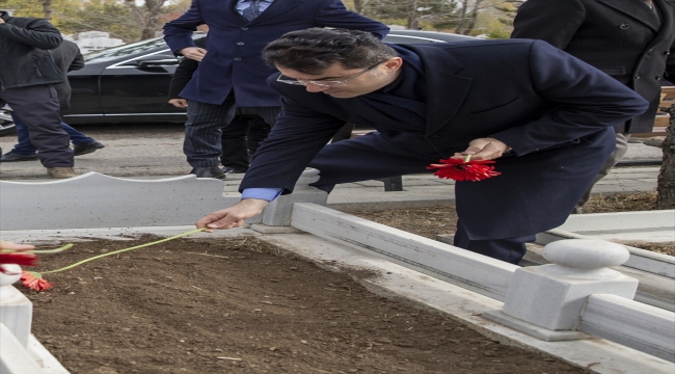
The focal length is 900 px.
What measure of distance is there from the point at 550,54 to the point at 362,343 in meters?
1.23

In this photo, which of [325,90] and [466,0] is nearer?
[325,90]

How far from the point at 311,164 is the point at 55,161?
10.1 feet

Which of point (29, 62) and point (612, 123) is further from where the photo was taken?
point (29, 62)

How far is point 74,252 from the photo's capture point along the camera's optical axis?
3656 mm

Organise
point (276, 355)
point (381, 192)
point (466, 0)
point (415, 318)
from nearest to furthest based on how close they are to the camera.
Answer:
point (276, 355) → point (415, 318) → point (381, 192) → point (466, 0)

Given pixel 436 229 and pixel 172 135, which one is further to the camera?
pixel 172 135

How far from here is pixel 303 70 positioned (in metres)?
2.82

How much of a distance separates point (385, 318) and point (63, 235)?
1.76 meters

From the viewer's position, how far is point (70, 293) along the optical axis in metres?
2.95

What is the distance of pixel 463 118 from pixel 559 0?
45.2 inches

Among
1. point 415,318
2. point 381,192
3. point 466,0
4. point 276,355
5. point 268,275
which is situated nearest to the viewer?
point 276,355

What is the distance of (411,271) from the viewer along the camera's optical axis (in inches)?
138

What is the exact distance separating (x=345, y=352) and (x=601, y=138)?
1.55 m

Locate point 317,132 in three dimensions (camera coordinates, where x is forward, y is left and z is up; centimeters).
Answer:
(342, 8, 21)

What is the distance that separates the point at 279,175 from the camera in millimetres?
3350

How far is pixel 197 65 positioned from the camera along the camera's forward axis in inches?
241

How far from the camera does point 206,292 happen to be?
3.08m

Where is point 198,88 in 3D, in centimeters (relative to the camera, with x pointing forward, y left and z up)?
(547, 84, 60)

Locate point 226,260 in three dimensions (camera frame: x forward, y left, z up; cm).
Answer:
(366, 45, -30)

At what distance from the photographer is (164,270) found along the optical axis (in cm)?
338

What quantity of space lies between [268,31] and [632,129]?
212cm

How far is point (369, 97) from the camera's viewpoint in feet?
10.2
